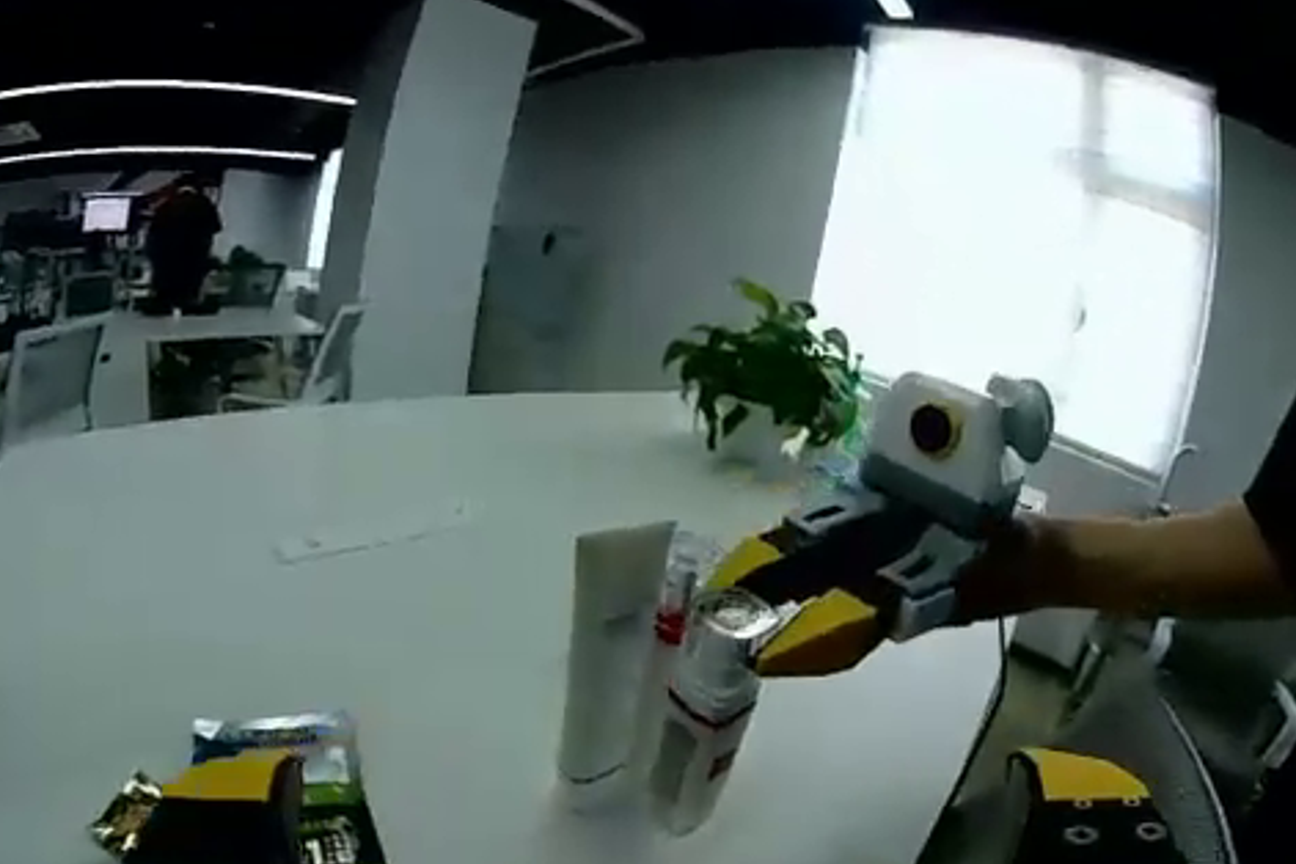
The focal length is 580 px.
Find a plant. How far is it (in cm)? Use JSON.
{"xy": [777, 367], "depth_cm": 105.7}
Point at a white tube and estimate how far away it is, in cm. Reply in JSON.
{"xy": [620, 565], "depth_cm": 26.4}
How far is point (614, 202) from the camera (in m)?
3.233
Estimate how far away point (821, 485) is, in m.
1.092
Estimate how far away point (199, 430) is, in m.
0.759
